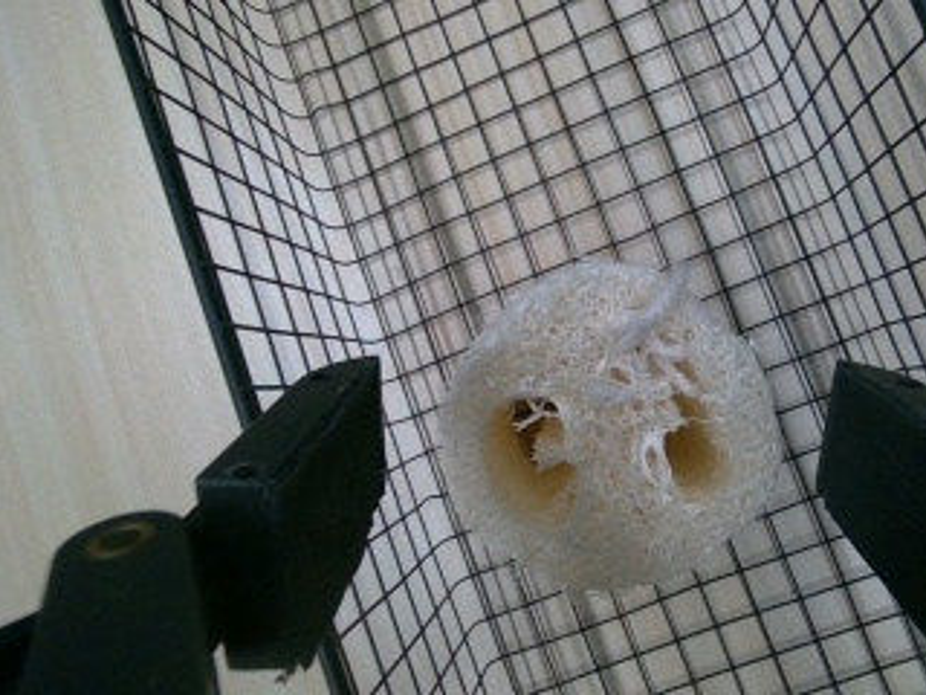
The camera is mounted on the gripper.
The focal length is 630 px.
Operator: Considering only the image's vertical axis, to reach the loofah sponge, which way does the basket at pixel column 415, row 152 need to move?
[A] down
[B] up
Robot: A
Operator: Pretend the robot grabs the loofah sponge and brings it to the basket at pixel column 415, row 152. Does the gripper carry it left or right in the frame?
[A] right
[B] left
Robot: B
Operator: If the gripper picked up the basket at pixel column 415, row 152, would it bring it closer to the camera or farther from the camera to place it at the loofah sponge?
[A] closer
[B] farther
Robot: A
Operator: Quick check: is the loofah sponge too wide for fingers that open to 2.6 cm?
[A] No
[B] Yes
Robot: B
